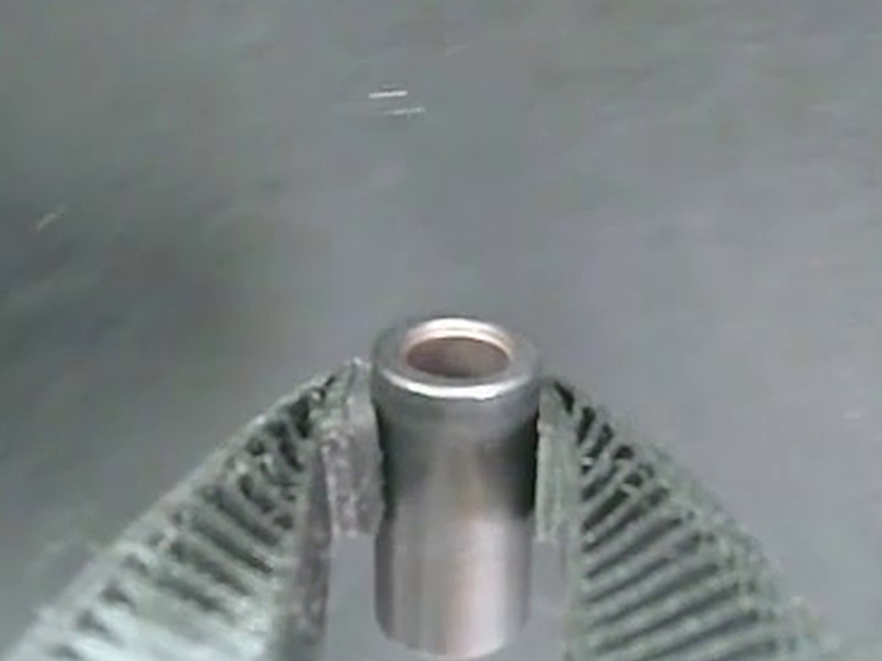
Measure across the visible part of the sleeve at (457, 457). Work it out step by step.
True size: about 4.4 cm
Endpoints: (457, 319), (457, 659)
Size in the image = 659 - 319 = 340 px
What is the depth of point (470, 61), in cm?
21.5
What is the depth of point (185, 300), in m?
0.215
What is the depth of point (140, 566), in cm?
9.3
